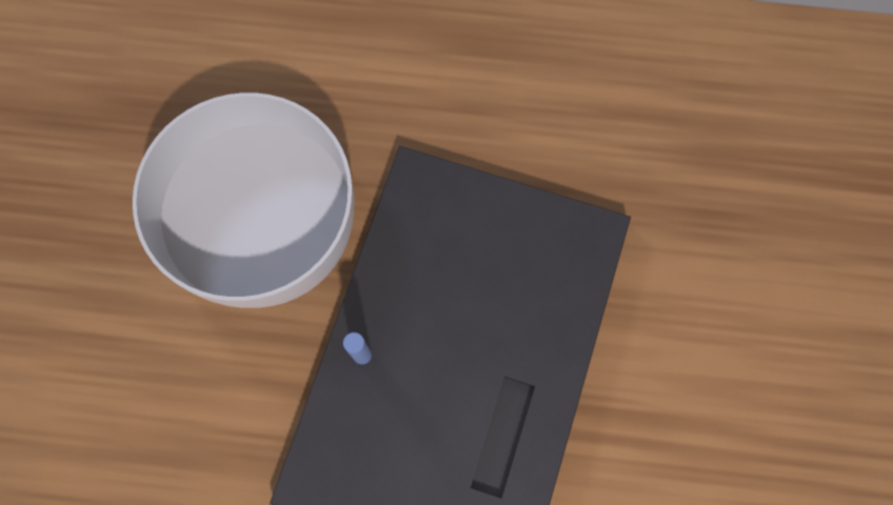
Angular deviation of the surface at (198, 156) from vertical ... 89 deg
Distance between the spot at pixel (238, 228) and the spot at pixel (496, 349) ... 10.4 centimeters
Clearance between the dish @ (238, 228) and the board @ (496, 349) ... 0.6 centimeters
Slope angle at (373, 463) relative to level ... 0 deg
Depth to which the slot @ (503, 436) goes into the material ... 0.4 centimeters
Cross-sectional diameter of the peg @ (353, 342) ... 0.6 centimeters
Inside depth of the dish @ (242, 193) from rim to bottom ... 2.2 centimeters
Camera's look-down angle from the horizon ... 75 deg
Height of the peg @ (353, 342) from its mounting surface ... 2.9 centimeters
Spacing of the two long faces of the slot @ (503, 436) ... 1.1 centimeters
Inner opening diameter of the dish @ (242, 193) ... 7.2 centimeters
